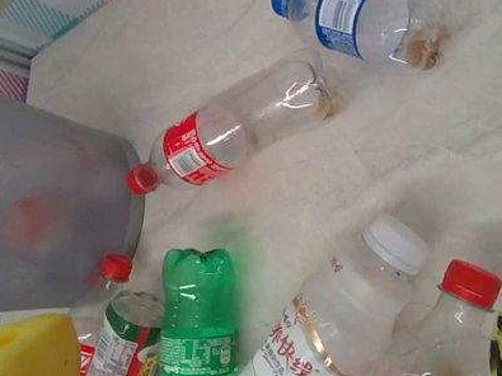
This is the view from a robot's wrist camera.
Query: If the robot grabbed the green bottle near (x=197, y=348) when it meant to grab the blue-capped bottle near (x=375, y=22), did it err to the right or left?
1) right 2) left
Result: 2
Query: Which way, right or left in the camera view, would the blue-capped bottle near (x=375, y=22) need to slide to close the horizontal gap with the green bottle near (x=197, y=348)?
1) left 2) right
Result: 1
